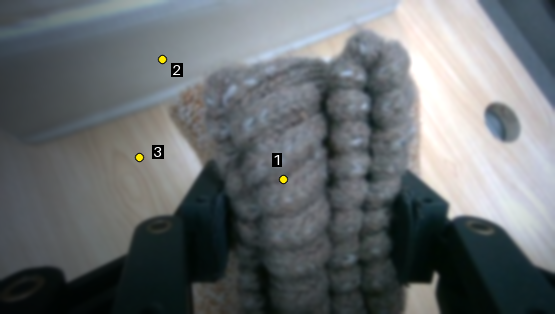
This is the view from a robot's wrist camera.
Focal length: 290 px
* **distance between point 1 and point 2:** 17.4 centimeters
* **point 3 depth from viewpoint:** 23.3 centimeters
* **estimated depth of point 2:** 20.3 centimeters
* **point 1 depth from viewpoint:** 7.0 centimeters
